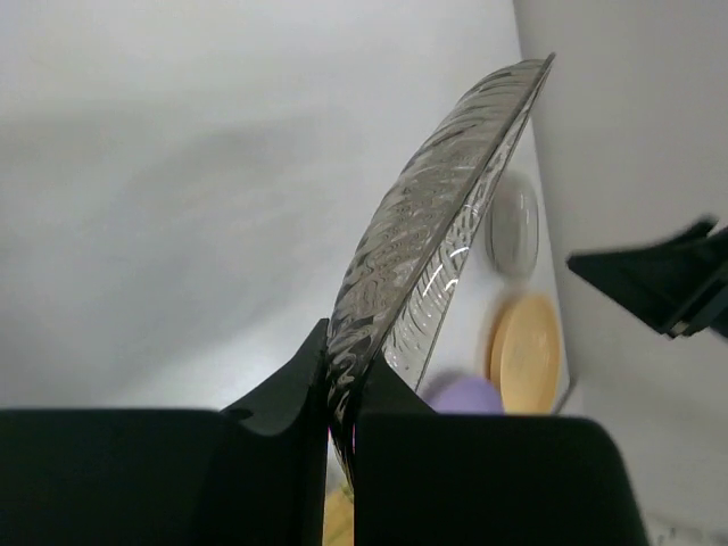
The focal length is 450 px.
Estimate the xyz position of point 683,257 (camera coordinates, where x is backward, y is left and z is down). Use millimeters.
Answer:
(-320, -231, -14)

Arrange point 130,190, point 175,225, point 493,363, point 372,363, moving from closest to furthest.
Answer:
point 372,363, point 130,190, point 175,225, point 493,363

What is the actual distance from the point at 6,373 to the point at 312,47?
316 mm

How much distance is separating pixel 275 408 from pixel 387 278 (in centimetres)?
4.5

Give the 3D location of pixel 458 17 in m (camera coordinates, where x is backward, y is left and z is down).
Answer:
(-0.537, -0.115, -0.315)

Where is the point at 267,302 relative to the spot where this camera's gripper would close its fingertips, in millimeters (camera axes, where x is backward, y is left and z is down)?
(-193, 68, 2)

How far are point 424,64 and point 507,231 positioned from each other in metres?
0.261

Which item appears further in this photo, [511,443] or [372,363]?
[372,363]

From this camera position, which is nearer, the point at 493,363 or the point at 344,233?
the point at 344,233

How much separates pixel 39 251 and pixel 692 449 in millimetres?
938

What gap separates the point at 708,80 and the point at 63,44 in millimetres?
684

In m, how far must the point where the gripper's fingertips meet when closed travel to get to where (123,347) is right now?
0.185

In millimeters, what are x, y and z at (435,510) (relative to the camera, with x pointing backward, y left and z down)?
(-30, -5, 15)

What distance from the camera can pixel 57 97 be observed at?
24.2 cm

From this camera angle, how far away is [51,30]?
0.241 m

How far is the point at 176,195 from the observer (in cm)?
29.1

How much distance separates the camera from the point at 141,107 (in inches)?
10.82

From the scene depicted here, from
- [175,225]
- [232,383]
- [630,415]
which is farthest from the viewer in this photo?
[630,415]

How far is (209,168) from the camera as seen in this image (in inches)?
12.12

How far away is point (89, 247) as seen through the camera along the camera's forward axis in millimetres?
254

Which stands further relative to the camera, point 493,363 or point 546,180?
point 546,180

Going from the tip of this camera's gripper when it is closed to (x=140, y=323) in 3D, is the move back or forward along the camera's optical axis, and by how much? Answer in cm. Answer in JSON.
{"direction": "forward", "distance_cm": 12.5}

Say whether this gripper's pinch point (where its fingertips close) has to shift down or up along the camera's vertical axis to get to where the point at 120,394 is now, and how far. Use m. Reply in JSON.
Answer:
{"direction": "down", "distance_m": 0.054}

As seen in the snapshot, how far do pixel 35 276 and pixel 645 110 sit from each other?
0.712 metres

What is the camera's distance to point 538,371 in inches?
27.27

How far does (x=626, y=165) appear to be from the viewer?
0.648m

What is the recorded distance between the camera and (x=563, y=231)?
2.439 ft
